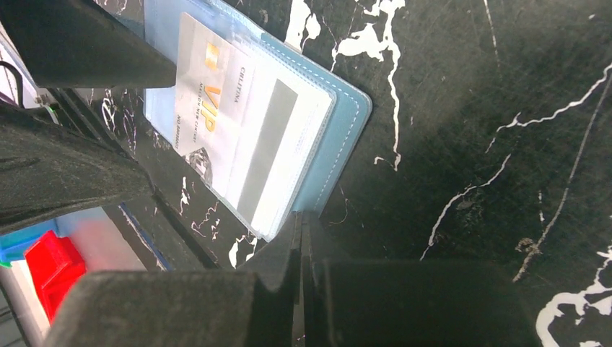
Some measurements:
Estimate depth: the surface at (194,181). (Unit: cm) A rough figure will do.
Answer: 23 cm.
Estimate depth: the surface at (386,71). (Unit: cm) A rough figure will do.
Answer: 11 cm.
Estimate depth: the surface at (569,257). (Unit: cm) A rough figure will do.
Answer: 9 cm.
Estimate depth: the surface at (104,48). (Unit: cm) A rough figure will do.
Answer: 16 cm.
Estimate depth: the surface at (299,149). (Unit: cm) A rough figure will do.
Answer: 13 cm.
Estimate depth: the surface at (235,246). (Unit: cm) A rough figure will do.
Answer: 22 cm.
